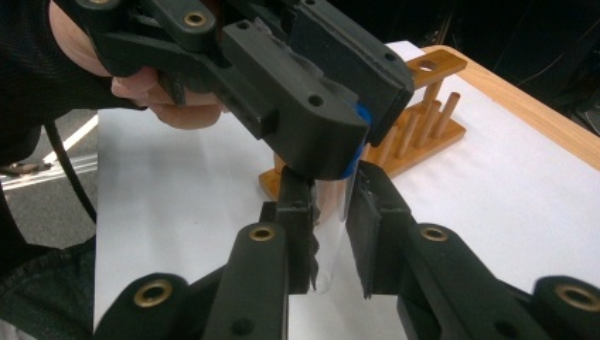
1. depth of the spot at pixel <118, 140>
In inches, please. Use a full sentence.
From the viewpoint of this photo, the spot at pixel <118, 140> is 13.9 inches away.
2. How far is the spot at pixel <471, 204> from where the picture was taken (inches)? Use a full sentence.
Measured from the camera, the spot at pixel <471, 204> is 11.8 inches away.
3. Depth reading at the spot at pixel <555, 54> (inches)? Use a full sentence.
Looking through the camera, the spot at pixel <555, 54> is about 46.6 inches away.
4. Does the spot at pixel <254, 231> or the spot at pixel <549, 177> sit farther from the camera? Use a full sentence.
Between the spot at pixel <254, 231> and the spot at pixel <549, 177>, the greater distance from the camera belongs to the spot at pixel <549, 177>.
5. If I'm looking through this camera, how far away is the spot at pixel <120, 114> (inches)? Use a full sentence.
The camera is separated from the spot at pixel <120, 114> by 15.3 inches.
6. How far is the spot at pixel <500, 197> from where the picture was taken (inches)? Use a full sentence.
In this image, the depth of the spot at pixel <500, 197> is roughly 12.1 inches.
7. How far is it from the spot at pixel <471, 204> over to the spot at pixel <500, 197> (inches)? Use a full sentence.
The distance from the spot at pixel <471, 204> to the spot at pixel <500, 197> is 1.3 inches.
